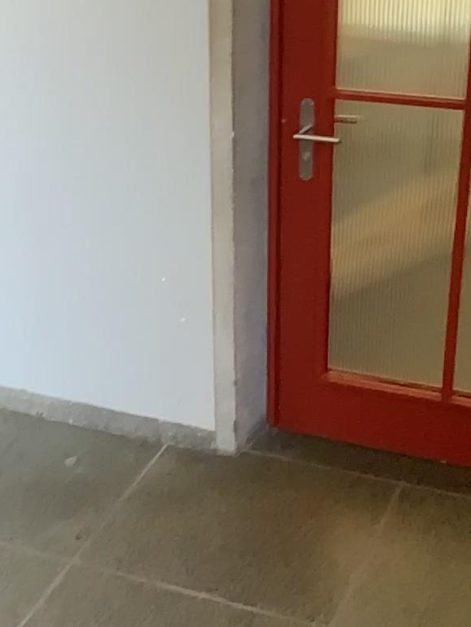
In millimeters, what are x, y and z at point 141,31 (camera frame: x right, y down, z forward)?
(-253, -759, 3438)

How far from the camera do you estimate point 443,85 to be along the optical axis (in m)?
3.37

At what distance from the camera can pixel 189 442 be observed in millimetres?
3906

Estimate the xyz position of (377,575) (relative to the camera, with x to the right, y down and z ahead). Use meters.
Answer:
(0.37, 0.68, 3.36)

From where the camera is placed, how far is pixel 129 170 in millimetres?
3642

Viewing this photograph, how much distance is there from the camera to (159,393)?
3915 millimetres

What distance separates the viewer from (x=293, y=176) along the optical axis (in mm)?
3645

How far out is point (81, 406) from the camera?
13.3 feet

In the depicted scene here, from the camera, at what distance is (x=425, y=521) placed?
3577 mm

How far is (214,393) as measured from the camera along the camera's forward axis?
3831 millimetres

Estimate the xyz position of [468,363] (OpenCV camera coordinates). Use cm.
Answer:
(67, 14, 371)

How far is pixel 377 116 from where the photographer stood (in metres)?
3.48
